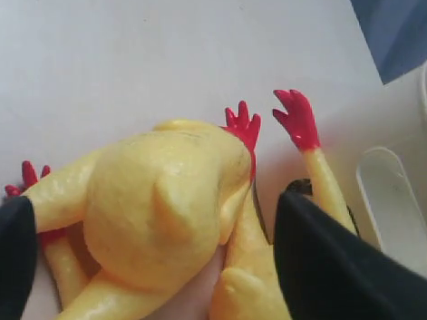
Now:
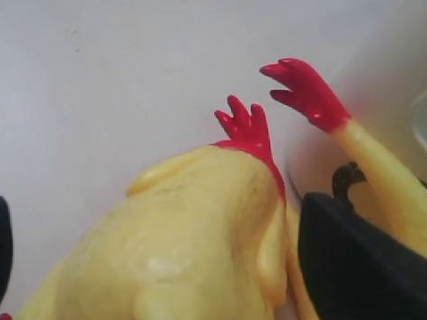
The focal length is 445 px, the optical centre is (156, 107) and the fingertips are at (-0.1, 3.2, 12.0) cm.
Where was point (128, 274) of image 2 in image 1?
[158, 163]
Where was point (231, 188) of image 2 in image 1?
[227, 152]
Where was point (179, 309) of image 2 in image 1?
[185, 191]
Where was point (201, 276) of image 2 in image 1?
[201, 182]
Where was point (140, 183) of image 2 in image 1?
[168, 125]
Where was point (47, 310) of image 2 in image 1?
[87, 170]
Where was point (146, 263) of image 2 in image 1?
[171, 162]
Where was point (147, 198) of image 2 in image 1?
[174, 133]
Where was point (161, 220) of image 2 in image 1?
[184, 146]
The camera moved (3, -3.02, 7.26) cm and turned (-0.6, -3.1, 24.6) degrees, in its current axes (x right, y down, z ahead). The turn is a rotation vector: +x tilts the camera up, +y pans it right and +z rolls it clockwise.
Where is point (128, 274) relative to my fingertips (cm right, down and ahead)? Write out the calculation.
Same point in image 1: (158, 163)
Lens distortion: small
With the camera's turn undone = (158, 163) rotated by (0.6, 3.1, -24.6) degrees = (204, 148)
Parallax in y = 148 − 274 = -126 px
Pixels from centre = 148 − 107 = 41 px
Depth = (focal length × move down − pixels from centre × move ahead) ÷ parallax = (445 × (-3.02) − 41 × 7.26) ÷ (-126) = (-1343.9 − 297.66) ÷ (-126) = -1641.56 ÷ (-126) = 13.0 cm
Right of the camera = (x − centre x) × depth ÷ focal length = (128 − 156) × 13.0 ÷ 445 = -0.8 cm
Down from the camera = (y − centre y) × depth ÷ focal length = (274 − 107) × 13.0 ÷ 445 = 4.9 cm
Offset = (right, down, depth) − fingertips = (-0.8, 4.9, 13.0) − (-0.1, 3.2, 12.0) = (-0.7, 1.7, 1.0) cm
Would the fingertips close on that exact spot? no
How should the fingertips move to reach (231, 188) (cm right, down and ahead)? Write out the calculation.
Same point in image 1: (227, 152)
Lens distortion: small
With the camera's turn undone = (227, 152) rotated by (0.6, 3.1, -24.6) degrees = (263, 109)
Parallax in y = 109 − 188 = -79 px
Pixels from centre = 109 − 107 = 2 px
Depth = (focal length × move down − pixels from centre × move ahead) ÷ parallax = (445 × (-3.02) − 2 × 7.26) ÷ (-79) = (-1343.9 − 14.52) ÷ (-79) = -1358.42 ÷ (-79) = 17.2 cm
Right of the camera = (x − centre x) × depth ÷ focal length = (231 − 156) × 17.2 ÷ 445 = 2.9 cm
Down from the camera = (y − centre y) × depth ÷ focal length = (188 − 107) × 17.2 ÷ 445 = 3.1 cm
Offset = (right, down, depth) − fingertips = (2.9, 3.1, 17.2) − (-0.1, 3.2, 12.0) = (3.0, -0.1, 5.2) cm
Would the fingertips close on that exact spot? no
